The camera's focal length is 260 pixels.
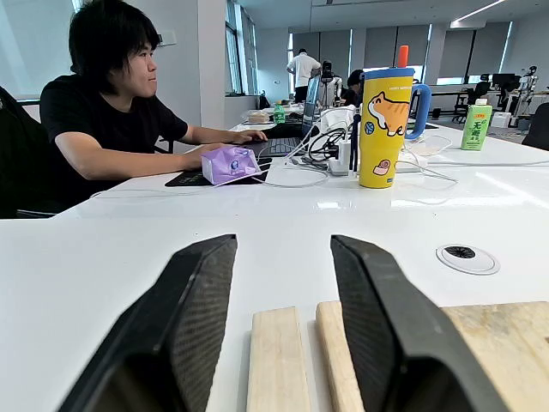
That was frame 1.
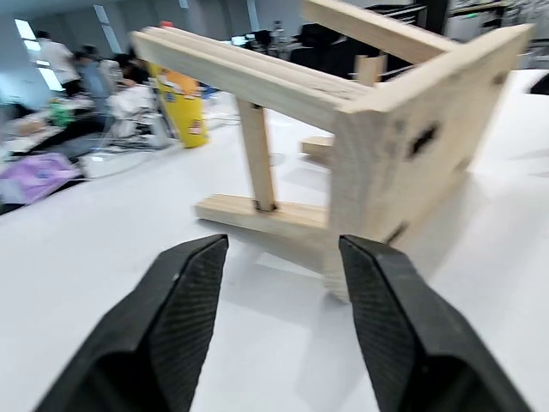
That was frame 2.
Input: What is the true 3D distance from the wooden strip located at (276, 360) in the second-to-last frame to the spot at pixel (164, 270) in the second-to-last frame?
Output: 12.6 cm
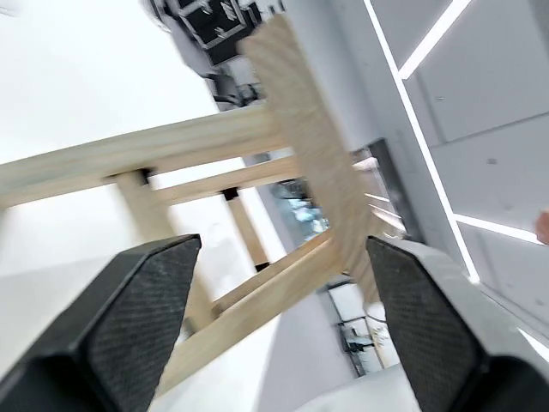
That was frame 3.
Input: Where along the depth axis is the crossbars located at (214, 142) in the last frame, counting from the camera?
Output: 12.6 cm
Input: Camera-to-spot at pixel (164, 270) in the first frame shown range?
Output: 6.7 cm
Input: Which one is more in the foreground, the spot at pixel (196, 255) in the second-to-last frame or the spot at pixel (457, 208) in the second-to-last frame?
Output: the spot at pixel (196, 255) in the second-to-last frame
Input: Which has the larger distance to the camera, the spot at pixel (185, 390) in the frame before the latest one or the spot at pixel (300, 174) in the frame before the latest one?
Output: the spot at pixel (300, 174) in the frame before the latest one
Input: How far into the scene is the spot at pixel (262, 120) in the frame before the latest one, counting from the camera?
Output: 19.2 cm
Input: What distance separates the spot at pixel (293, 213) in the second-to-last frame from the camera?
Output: 25.9 cm
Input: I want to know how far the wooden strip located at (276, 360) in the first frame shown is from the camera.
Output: 16.6 cm
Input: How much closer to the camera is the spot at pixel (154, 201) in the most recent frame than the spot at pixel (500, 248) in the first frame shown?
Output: 17.7 cm
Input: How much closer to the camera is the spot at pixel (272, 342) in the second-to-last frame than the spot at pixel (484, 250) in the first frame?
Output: 12.8 cm
